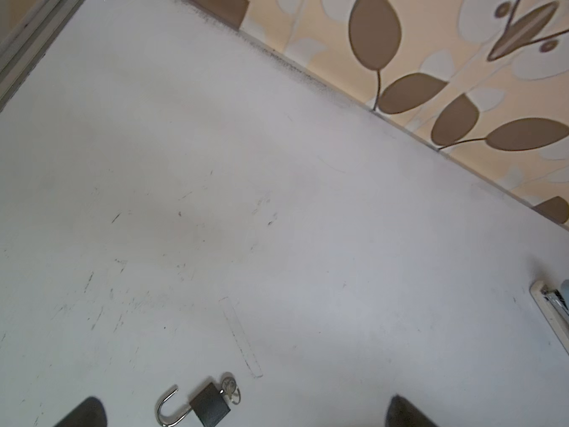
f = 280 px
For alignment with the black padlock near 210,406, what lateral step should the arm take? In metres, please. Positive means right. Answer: -0.034
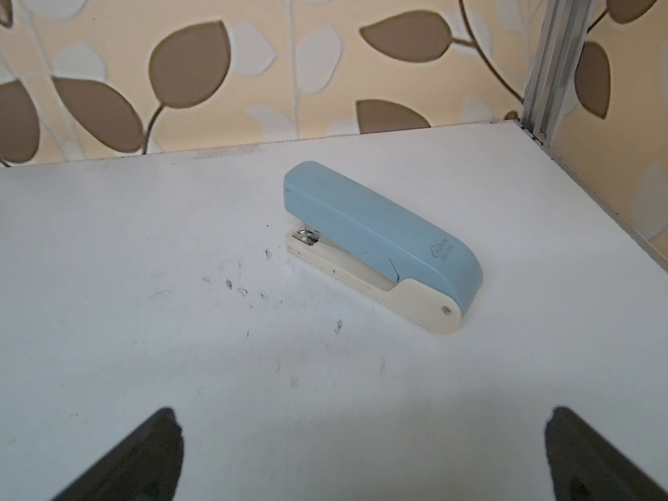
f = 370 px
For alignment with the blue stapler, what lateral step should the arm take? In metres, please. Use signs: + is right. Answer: 0.005
